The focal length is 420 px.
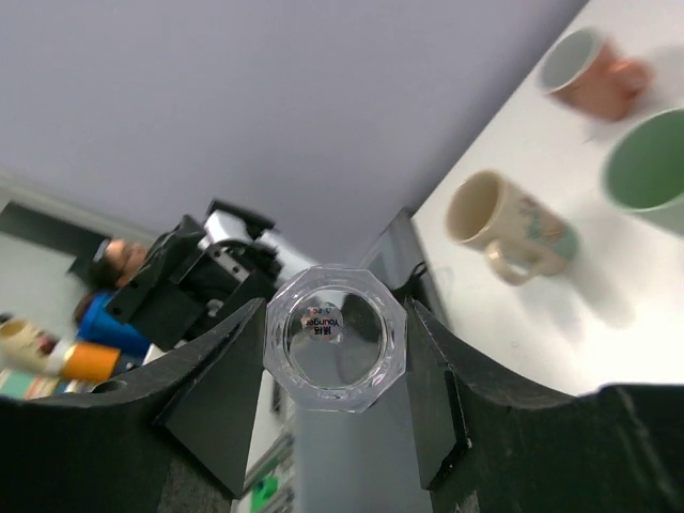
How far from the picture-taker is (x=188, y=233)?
293 mm

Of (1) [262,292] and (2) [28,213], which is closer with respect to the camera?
(1) [262,292]

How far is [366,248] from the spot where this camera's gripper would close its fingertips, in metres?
0.83

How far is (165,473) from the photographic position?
6.7 cm

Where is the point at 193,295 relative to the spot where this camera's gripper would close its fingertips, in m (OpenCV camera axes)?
(-0.126, 0.016, 0.203)

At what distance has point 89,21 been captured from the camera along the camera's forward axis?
0.63 m

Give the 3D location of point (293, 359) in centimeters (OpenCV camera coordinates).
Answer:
(-1.9, 3.5, 13.9)

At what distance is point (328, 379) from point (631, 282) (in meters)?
0.41

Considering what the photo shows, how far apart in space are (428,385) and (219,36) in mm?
720

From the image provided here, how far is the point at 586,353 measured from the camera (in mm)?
443

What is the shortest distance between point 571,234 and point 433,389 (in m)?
0.48

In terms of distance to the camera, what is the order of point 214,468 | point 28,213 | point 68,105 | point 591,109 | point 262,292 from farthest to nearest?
point 28,213 > point 68,105 > point 591,109 > point 262,292 > point 214,468

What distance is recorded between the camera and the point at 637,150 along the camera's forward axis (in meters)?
0.35

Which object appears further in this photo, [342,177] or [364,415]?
[342,177]

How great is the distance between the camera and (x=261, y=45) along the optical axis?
679 millimetres

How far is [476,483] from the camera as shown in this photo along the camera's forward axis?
0.07 m

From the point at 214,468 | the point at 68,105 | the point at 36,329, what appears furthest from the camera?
the point at 36,329

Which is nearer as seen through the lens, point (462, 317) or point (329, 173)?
point (462, 317)

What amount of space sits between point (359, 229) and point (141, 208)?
0.45m

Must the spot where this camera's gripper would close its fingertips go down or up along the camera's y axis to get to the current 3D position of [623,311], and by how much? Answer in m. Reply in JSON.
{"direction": "down", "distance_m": 0.040}

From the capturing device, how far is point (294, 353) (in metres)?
0.14

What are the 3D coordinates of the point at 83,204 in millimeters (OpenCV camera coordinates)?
(-528, -99, 826)

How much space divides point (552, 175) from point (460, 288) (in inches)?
8.30

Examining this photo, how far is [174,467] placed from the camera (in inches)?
2.72

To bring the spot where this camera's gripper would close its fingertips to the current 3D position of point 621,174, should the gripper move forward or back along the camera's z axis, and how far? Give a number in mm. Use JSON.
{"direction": "forward", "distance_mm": 210}

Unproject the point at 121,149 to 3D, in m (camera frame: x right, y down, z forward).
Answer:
(-0.419, -0.193, 0.764)

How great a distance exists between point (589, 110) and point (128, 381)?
57.9 cm
